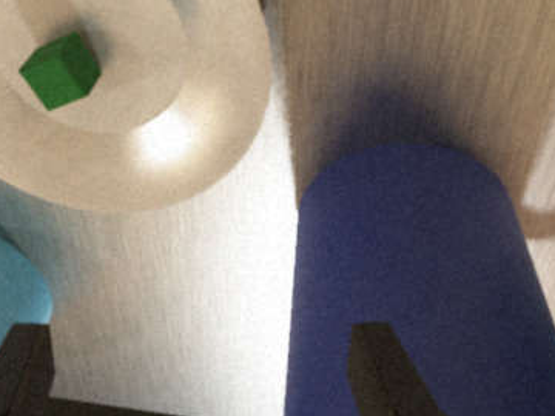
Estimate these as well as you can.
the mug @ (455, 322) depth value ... 17 centimetres
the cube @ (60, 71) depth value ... 19 centimetres
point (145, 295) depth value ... 31 centimetres
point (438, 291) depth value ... 18 centimetres
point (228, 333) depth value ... 32 centimetres
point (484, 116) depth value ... 22 centimetres
